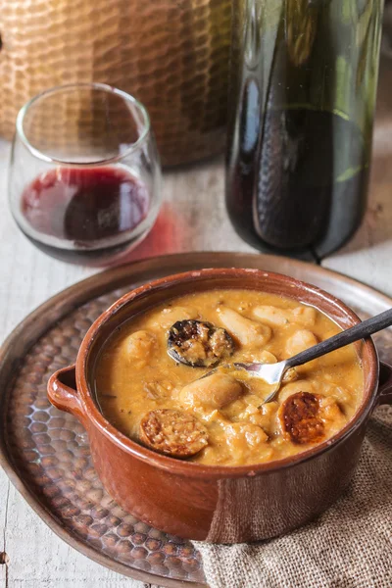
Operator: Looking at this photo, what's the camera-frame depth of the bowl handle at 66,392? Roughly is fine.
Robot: 24 in.
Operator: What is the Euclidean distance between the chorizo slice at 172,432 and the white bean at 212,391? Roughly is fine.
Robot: 1 in.
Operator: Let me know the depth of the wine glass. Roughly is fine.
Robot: 30 in.
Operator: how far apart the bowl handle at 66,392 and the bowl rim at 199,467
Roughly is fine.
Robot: 3 in.
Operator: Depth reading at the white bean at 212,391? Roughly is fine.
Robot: 23 in.
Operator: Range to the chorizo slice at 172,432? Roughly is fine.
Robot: 23 in.
